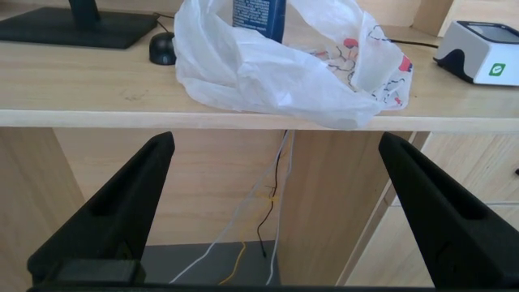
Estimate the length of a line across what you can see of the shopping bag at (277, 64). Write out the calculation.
Real size ≈ 30.6 cm
Opposite edges: (176, 64), (412, 64)
Size in the image = 412 - 176 = 236 px
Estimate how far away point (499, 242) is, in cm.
7.1
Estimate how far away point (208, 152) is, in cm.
88.3
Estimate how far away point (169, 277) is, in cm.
107.1
